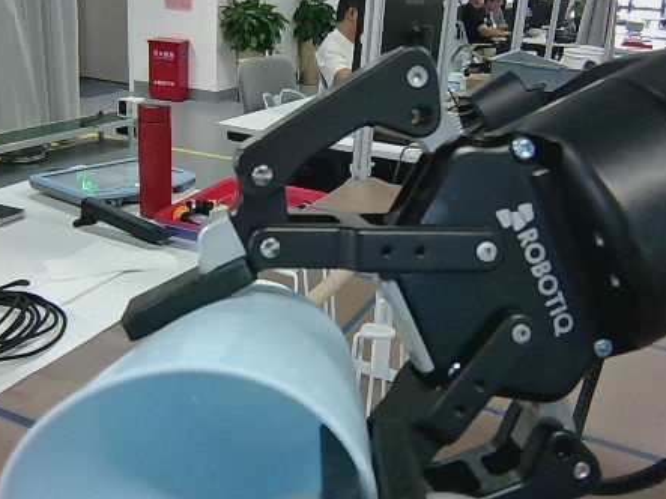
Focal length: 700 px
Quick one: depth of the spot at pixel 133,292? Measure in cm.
106.8 cm
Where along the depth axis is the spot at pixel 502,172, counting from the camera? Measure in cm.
18.8 cm
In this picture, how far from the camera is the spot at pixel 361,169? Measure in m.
1.425 m
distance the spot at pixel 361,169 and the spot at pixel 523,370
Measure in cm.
124.1 cm
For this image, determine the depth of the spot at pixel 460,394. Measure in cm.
19.3 cm
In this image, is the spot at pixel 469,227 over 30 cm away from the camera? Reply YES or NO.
NO
